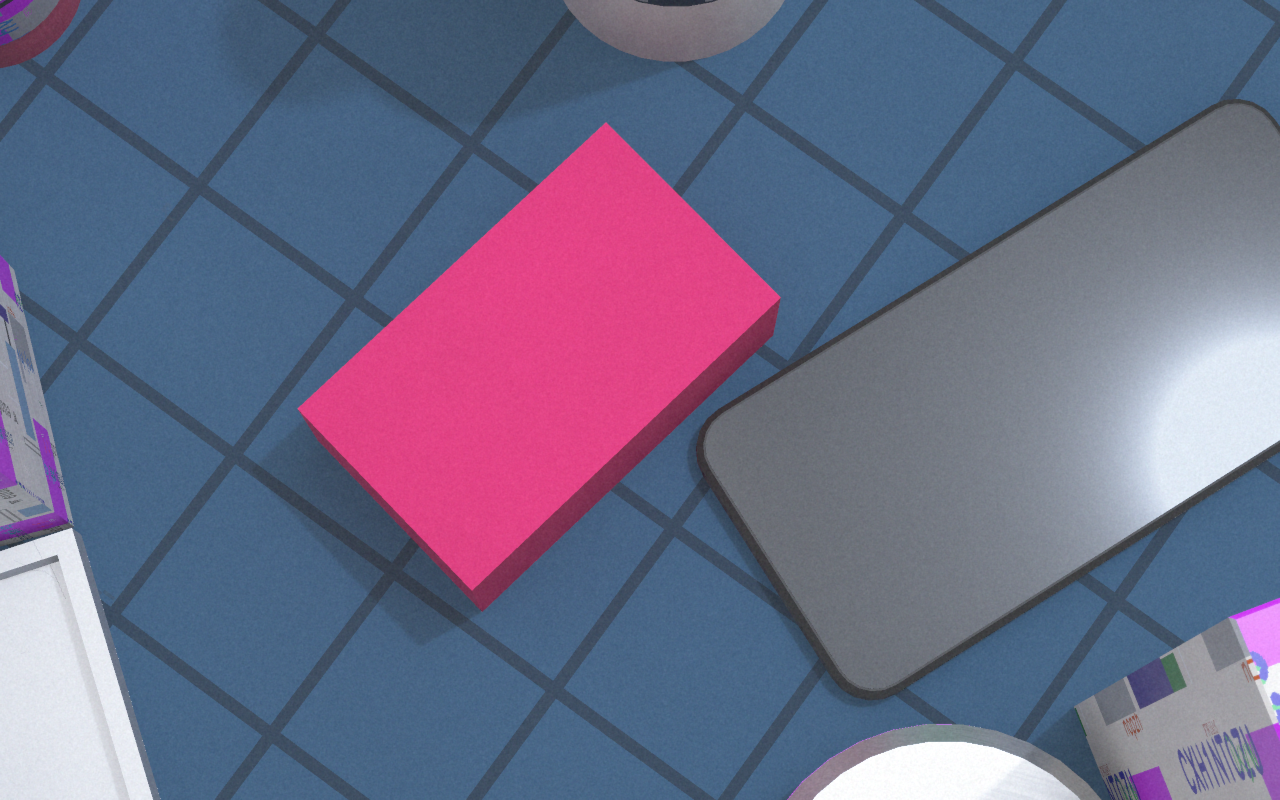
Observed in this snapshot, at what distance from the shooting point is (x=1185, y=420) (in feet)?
2.122

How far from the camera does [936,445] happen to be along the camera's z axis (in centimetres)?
64.6

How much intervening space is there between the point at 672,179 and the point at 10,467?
169mm

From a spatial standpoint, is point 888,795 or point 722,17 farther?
point 722,17

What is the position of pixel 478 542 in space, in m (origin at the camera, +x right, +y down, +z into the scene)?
(-0.034, 0.030, 0.611)

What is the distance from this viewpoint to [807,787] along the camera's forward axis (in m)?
0.608

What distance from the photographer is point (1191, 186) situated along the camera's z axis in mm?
657

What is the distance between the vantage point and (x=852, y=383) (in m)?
0.649

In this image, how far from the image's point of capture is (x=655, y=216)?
62.4 centimetres

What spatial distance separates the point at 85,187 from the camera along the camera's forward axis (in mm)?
666

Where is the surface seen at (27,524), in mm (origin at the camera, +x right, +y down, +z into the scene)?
(-134, 27, 634)

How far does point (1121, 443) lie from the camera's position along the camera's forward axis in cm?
64.6

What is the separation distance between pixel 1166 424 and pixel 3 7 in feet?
0.901

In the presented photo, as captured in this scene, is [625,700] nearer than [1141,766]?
No

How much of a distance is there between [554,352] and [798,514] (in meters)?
0.069

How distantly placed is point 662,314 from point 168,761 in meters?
0.149

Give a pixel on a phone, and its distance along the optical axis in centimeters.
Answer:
[1019, 409], 64.7 centimeters

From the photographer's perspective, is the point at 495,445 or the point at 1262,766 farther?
the point at 495,445
